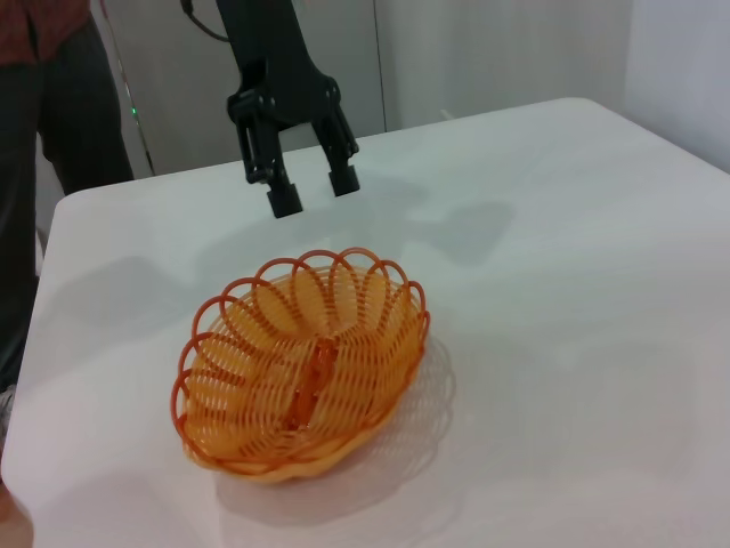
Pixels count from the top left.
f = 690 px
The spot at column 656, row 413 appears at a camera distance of 0.409 m.
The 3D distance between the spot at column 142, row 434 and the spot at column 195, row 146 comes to 1.694 m.
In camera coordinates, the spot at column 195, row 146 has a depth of 2.005 m.
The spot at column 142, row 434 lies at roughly 0.421 m from the camera.
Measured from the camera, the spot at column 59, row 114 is 1.237 m away.
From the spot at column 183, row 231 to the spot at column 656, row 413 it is 0.425 m.
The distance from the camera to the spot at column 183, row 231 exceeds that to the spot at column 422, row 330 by 0.198 m.
